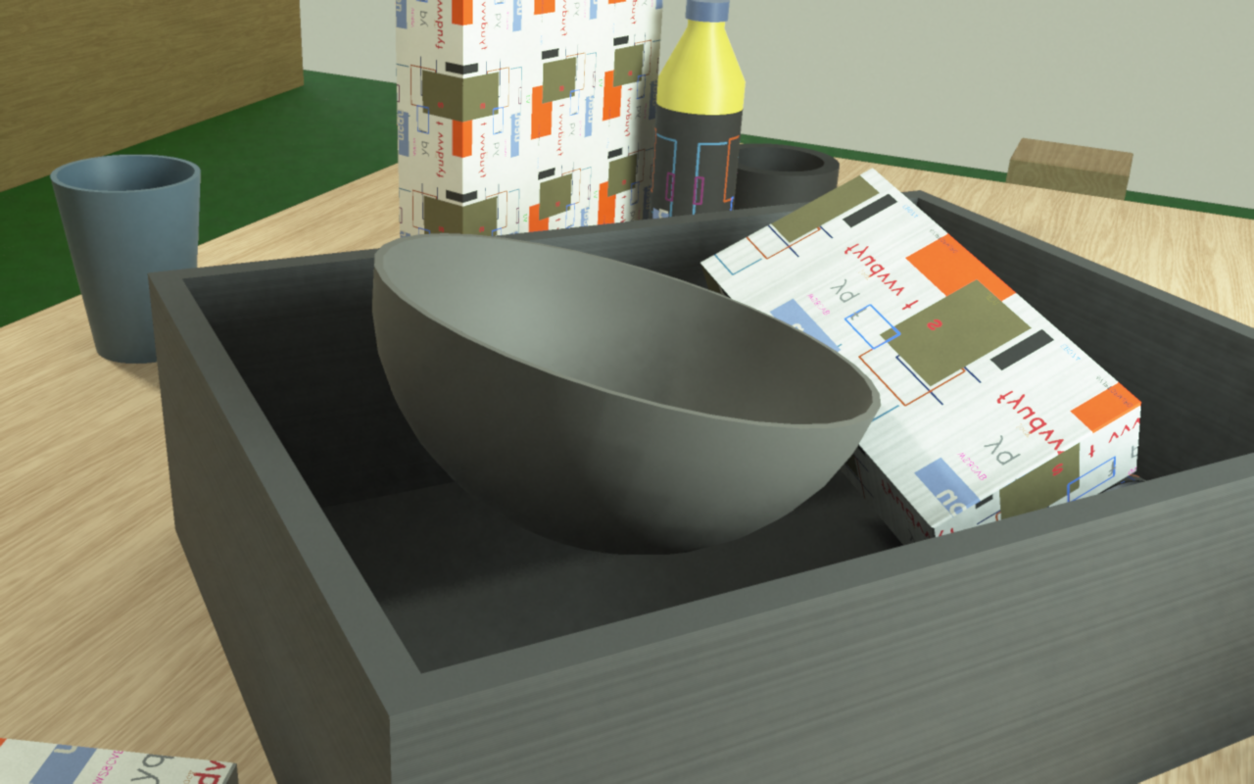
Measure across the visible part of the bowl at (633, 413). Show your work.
True span ≈ 15.3 cm
Endpoints: (377, 342), (836, 471)
Span in pixels = sqrt((836 - 377)^2 + (471 - 342)^2) = 477 px
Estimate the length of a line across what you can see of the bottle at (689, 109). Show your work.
True span ≈ 6.0 cm
Endpoints: (657, 107), (742, 113)
Span in pixels = sqrt((742 - 657)^2 + (113 - 107)^2) = 85 px
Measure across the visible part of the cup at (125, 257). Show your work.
True span ≈ 12.0 cm
Endpoints: (125, 155), (125, 363)
Span in pixels = 363 - 155 = 208 px
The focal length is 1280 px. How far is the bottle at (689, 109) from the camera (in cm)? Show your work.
Depth = focal length * true span / span in pixels = 1280 * 6.0 / 85 = 90.4 cm
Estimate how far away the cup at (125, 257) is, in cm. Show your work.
Depth = focal length * true span / span in pixels = 1280 * 12.0 / 208 = 73.8 cm
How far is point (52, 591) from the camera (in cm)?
51.8
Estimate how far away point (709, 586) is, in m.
0.542
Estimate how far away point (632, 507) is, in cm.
38.6
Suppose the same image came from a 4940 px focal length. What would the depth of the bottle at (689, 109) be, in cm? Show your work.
Depth = focal length * true span / span in pixels = 4940 * 6.0 / 85 = 348.7 cm
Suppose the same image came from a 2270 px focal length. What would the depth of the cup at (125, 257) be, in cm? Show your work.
Depth = focal length * true span / span in pixels = 2270 * 12.0 / 208 = 131.0 cm
